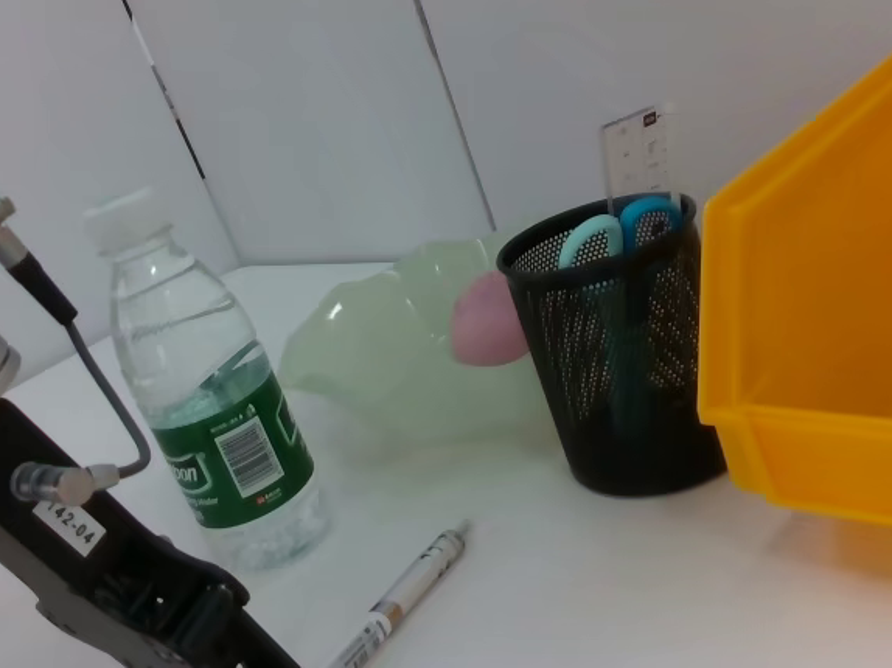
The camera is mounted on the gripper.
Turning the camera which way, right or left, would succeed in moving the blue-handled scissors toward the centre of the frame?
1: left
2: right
2
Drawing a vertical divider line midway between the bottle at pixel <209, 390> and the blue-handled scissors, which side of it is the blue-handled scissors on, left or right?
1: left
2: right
2
